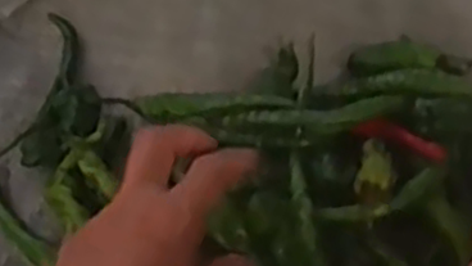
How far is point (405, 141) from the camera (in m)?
0.46
